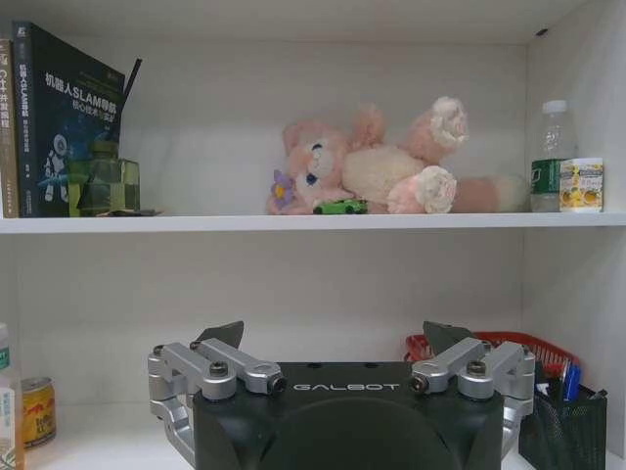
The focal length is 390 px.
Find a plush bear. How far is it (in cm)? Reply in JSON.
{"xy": [377, 171], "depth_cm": 60.2}
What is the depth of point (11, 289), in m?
0.679
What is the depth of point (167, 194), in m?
0.704
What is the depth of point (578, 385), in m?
0.530
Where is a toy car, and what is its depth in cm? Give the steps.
Location: (341, 206)
Edges: (315, 207), (367, 206)
Apparent size = sqrt((367 - 315)^2 + (207 - 206)^2) = 52 px
True size: about 7.7 cm
Distance = focal length * true size / apparent size = 390 * 7.7 / 52 = 57.8 cm
